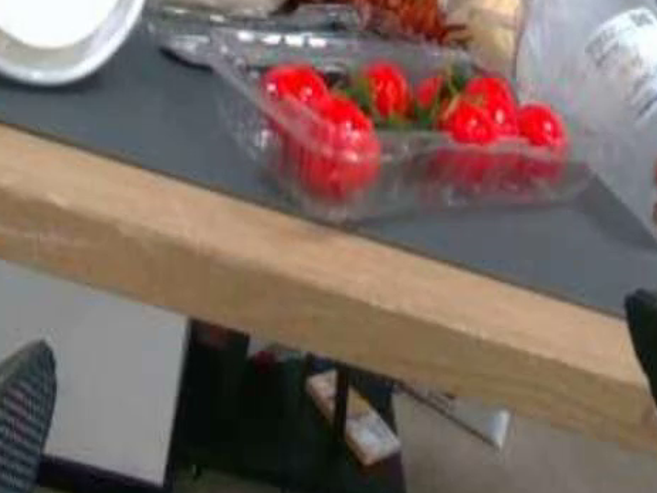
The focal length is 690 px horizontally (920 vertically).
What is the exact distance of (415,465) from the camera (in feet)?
4.49

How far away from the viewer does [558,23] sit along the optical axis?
1.267 ft

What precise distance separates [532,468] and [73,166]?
141.3 cm

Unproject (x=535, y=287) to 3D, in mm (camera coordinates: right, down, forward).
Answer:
(77, 12, 263)

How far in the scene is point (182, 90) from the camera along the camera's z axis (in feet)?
1.00

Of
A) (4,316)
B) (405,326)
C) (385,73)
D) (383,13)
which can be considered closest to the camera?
(405,326)

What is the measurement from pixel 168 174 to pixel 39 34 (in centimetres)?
6.2

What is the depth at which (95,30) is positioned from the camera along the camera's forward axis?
0.26 metres

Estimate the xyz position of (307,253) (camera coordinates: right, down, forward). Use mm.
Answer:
(-7, 2, 232)

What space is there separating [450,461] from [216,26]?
3.798 ft

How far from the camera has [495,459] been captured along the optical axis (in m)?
1.47

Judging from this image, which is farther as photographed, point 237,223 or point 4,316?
point 4,316

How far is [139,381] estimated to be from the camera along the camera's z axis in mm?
991

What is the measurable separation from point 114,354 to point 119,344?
0.02 metres

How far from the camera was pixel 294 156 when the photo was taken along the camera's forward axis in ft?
0.80

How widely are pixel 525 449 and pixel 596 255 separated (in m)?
1.31

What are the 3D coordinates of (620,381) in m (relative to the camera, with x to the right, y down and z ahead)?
(0.096, 0.034, 0.233)

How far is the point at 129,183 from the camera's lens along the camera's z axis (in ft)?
0.76

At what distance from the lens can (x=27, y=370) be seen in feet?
0.34

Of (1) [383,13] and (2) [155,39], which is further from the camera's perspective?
(1) [383,13]

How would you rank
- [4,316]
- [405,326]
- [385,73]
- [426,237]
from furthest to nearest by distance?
[4,316], [385,73], [426,237], [405,326]

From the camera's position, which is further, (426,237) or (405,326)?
(426,237)

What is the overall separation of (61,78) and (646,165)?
257 millimetres
